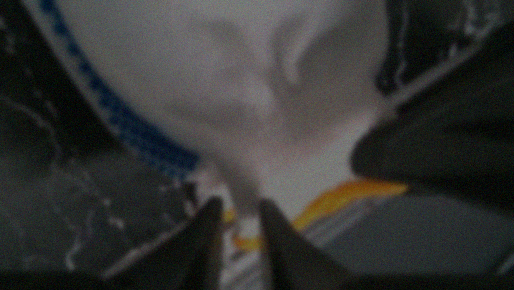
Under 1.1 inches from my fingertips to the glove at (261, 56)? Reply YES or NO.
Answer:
NO.
